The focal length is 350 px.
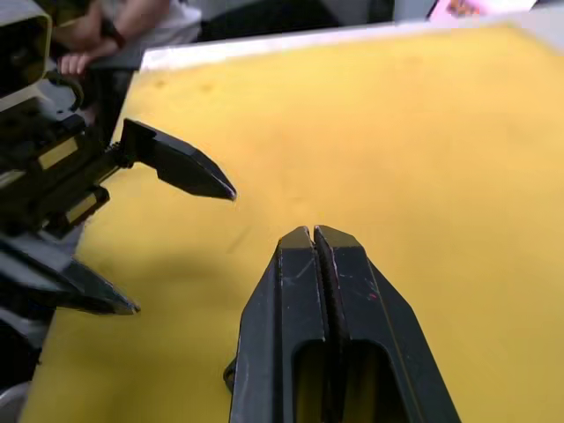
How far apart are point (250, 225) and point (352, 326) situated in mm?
196

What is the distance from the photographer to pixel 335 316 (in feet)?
0.209

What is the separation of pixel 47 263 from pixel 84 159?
61mm

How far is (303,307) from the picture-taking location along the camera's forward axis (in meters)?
0.063

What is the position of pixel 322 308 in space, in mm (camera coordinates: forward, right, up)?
(63, 7, -18)

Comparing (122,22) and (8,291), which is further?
(122,22)

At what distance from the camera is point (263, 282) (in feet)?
0.235

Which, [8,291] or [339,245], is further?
[8,291]

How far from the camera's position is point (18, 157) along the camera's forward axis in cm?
13.9

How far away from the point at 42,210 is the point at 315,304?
0.495 feet

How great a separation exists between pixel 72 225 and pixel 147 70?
0.336 m

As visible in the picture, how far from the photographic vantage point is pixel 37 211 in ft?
0.509

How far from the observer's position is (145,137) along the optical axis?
0.183 metres

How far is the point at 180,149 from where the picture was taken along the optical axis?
180 mm

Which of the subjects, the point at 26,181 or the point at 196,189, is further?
the point at 196,189

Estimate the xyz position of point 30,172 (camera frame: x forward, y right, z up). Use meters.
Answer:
(0.144, -0.107, 0.015)

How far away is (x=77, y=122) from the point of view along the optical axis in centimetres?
15.9

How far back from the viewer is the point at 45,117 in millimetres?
150

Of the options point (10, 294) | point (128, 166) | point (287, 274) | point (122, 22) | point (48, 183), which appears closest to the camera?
point (287, 274)

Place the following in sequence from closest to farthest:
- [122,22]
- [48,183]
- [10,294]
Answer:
[10,294] < [48,183] < [122,22]

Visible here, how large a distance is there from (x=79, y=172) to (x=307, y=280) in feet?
0.495

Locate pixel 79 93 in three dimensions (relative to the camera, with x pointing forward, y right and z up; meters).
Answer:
(0.176, -0.105, 0.059)

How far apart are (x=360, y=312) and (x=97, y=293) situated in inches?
4.10
